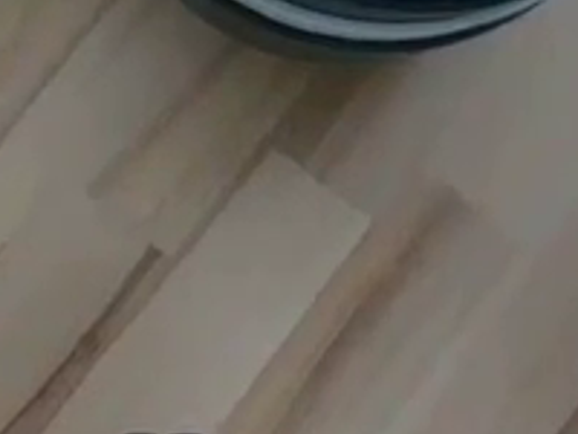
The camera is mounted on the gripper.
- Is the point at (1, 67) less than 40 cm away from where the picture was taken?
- yes
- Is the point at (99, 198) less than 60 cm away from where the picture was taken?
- yes
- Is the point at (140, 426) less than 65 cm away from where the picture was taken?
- yes
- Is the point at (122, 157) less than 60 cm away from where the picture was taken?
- yes
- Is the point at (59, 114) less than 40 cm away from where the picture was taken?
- yes
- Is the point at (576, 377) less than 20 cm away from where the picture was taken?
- no
